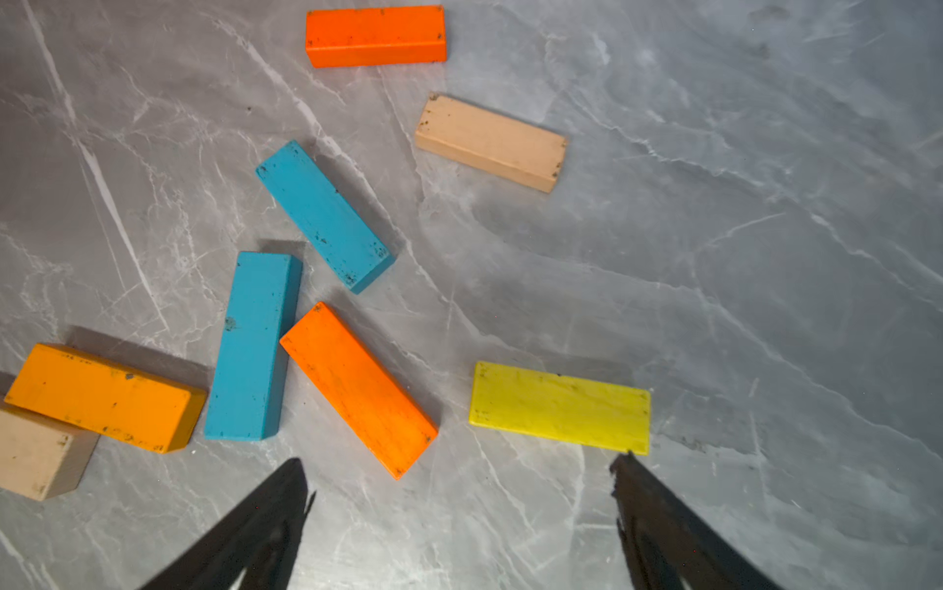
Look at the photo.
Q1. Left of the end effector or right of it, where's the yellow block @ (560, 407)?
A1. I'd say right.

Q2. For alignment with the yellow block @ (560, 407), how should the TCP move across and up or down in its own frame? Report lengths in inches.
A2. It's 1.9 in to the right and 1.4 in down in the gripper's frame.

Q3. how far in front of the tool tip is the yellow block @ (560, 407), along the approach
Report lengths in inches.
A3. Still 2.4 in.

